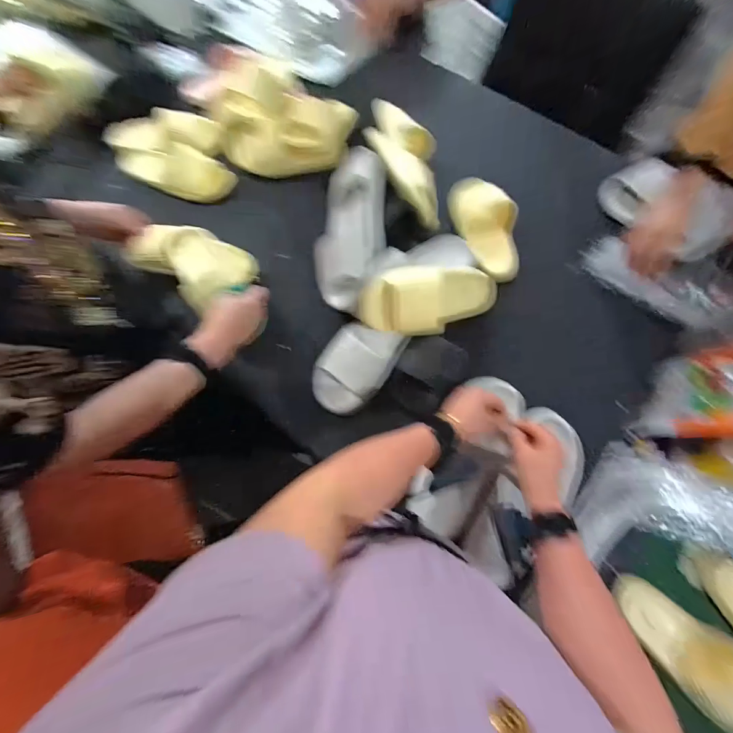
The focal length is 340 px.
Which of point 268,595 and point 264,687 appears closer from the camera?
point 264,687

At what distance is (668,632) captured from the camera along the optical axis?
1.849ft

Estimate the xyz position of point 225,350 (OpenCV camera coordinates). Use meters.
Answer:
(-0.217, -0.025, 0.528)

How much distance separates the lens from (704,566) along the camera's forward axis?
2.027ft

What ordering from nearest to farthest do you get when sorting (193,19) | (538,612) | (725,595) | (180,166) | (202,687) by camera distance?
1. (202,687)
2. (538,612)
3. (725,595)
4. (180,166)
5. (193,19)

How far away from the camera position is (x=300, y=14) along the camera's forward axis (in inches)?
36.06

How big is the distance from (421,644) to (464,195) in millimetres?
765

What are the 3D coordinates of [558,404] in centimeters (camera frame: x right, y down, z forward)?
(48.4, 9.5, 86.6)

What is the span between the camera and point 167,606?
7.83 inches

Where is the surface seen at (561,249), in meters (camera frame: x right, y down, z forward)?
(0.478, -0.286, 0.845)

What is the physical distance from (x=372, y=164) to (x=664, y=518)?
34.83 inches

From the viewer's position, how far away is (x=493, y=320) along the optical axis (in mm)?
1038

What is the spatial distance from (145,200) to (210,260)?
0.404 meters

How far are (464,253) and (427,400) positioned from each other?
29.1cm

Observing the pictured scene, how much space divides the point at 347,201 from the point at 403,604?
65.9 cm

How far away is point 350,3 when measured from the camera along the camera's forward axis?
0.910 metres

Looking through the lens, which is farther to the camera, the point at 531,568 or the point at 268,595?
the point at 531,568

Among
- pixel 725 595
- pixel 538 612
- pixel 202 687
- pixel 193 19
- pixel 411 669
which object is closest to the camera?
pixel 202 687

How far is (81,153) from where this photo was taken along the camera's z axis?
760 mm

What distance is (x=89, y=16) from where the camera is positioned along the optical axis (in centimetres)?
95.2

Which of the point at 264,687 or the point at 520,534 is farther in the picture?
the point at 520,534

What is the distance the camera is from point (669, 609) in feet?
1.883

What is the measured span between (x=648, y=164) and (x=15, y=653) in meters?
1.218
